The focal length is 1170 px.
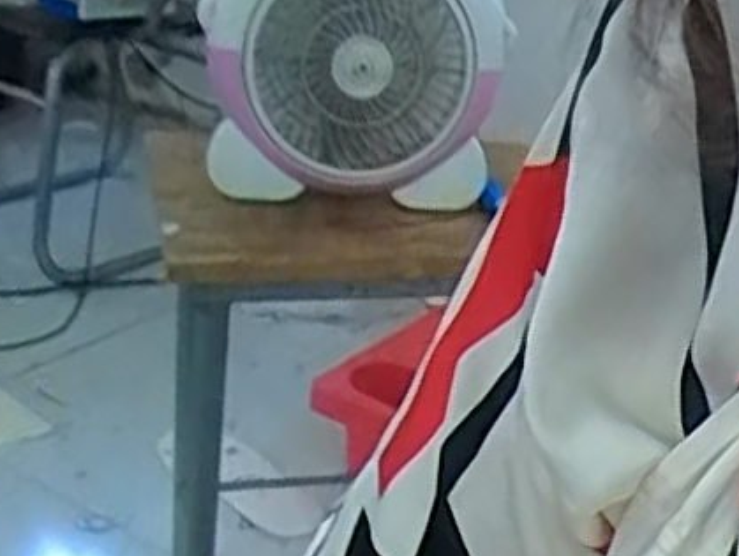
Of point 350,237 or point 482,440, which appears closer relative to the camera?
point 482,440

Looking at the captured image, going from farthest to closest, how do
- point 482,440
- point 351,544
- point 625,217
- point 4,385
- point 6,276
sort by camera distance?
point 6,276
point 4,385
point 351,544
point 482,440
point 625,217

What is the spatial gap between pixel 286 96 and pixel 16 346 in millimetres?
1019

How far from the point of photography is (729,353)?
230 mm

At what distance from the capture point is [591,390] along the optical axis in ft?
0.831

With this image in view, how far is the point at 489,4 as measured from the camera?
0.980 m

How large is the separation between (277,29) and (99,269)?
3.908 feet

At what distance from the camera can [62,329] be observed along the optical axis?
189.2 centimetres

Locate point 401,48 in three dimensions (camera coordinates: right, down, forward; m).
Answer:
(0.027, -0.198, 1.000)

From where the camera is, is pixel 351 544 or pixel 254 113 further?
pixel 254 113

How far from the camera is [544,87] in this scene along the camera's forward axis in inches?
42.52

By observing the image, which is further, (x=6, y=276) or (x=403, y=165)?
(x=6, y=276)

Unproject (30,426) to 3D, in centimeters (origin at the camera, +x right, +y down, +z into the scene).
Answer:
(-44.9, 19.6, 158.3)

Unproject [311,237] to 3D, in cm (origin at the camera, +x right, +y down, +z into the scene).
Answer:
(-4.8, -3.3, 96.0)

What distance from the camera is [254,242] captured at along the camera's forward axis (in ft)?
3.143

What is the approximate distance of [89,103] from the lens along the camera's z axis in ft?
7.302

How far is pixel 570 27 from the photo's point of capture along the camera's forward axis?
108.1 centimetres

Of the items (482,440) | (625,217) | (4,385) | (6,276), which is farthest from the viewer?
(6,276)

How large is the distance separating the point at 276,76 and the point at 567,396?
759mm

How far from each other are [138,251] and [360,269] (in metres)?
1.374

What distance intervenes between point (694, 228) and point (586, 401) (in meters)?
0.044

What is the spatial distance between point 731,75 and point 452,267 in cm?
76.0

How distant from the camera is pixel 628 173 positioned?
0.251m
